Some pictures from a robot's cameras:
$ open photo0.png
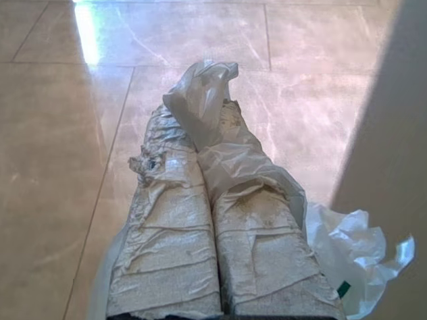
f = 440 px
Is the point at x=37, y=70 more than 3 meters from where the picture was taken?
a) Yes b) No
b
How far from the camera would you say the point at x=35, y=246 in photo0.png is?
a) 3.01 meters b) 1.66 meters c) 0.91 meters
c
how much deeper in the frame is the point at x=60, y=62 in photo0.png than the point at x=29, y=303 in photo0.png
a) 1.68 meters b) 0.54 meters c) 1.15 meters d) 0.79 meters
b
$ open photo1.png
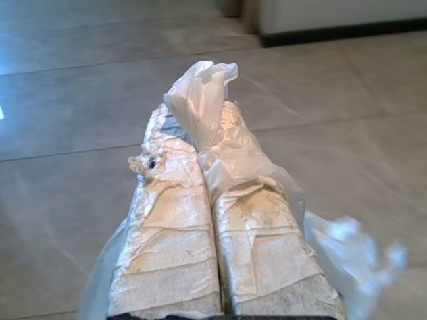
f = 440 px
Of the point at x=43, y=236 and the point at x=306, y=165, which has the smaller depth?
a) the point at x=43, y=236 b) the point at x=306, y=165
a
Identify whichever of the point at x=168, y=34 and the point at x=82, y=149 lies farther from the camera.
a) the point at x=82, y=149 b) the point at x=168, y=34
b
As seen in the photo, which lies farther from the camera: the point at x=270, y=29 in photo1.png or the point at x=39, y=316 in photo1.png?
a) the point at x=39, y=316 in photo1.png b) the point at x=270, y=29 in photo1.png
b
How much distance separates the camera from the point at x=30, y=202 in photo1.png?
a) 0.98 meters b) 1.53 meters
a
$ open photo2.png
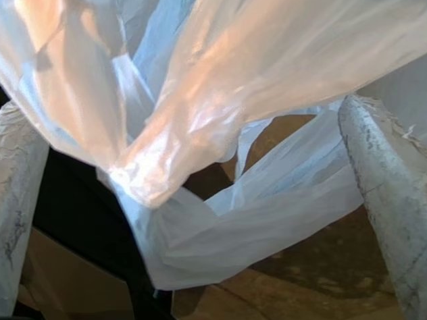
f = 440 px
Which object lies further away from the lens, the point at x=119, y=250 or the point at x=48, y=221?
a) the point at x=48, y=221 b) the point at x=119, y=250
b
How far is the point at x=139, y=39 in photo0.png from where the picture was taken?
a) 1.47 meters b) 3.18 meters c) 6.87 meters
a
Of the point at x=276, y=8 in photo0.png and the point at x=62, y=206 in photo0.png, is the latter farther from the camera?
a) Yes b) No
b
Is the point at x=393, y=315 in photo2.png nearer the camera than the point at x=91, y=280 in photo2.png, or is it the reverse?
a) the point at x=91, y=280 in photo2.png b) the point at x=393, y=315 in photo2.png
a
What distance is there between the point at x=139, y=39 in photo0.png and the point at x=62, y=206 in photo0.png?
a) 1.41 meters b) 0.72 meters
b
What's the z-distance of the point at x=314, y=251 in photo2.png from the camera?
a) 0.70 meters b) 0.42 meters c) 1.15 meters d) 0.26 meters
a
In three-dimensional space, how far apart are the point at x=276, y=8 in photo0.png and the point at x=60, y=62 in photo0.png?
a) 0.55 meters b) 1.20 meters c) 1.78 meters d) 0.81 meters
d
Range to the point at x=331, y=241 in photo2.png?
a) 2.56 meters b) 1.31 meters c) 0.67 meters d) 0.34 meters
c
